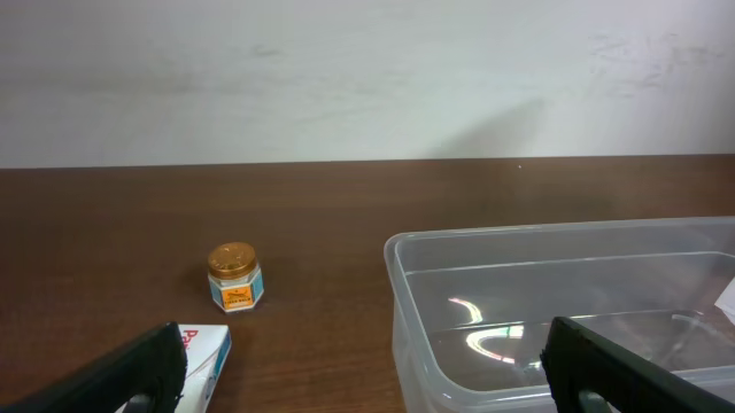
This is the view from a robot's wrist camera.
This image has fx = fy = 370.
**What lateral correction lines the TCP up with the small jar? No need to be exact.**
11 cm left.

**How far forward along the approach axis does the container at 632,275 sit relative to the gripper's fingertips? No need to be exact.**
~20 cm.

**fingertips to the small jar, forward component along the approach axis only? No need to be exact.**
~18 cm.

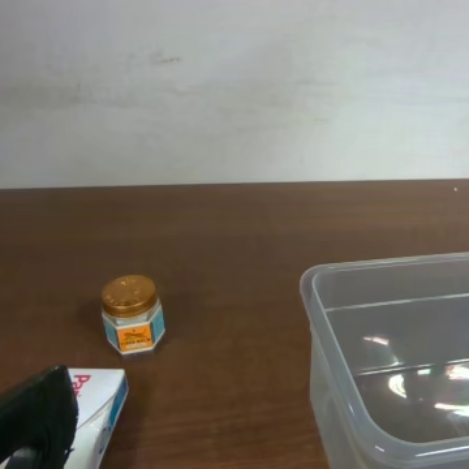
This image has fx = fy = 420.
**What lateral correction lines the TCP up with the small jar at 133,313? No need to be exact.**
11 cm left.

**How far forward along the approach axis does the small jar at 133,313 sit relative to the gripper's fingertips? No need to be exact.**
~18 cm.

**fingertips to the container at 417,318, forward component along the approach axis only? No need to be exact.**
~17 cm.

